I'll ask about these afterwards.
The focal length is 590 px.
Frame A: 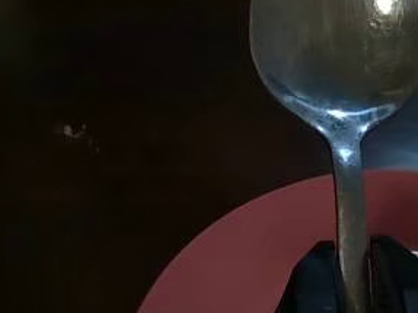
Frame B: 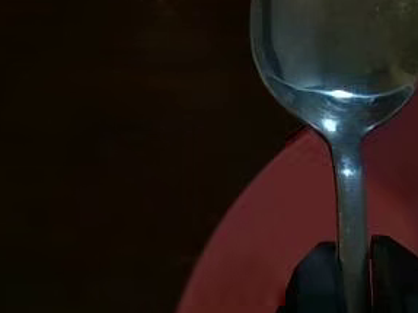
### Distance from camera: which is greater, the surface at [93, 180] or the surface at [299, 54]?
the surface at [93, 180]

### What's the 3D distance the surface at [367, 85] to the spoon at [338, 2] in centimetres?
around 1.8 centimeters

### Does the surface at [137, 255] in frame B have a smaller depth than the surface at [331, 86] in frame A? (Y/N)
N

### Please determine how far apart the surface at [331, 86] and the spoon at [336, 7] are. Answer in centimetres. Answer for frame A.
around 1.7 centimeters

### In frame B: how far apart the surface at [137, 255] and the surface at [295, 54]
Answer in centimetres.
around 9.7 centimeters

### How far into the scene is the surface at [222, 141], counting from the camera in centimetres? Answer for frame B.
around 19.9 centimeters

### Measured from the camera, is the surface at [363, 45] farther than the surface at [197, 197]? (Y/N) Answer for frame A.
N

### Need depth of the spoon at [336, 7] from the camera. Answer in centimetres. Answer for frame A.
around 12.6 centimeters

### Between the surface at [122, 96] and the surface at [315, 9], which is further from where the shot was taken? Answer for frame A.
the surface at [122, 96]

